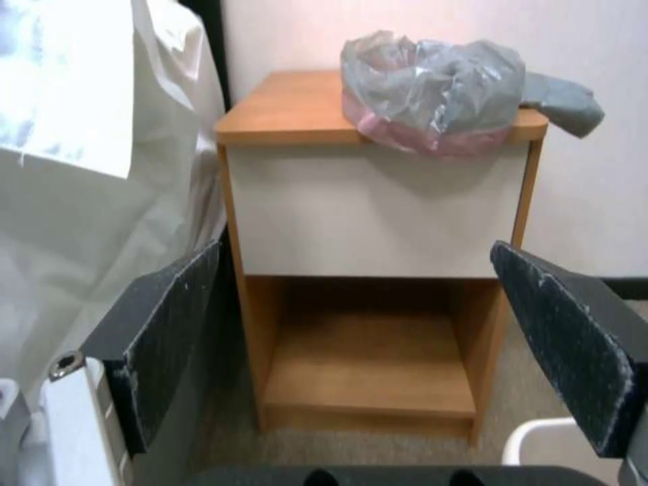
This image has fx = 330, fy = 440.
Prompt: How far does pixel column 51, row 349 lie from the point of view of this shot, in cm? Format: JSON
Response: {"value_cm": 19.9}

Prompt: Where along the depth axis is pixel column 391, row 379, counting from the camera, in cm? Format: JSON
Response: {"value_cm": 60.1}

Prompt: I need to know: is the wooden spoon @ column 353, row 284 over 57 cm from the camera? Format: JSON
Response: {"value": null}

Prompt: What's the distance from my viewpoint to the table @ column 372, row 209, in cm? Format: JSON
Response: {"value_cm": 41.5}

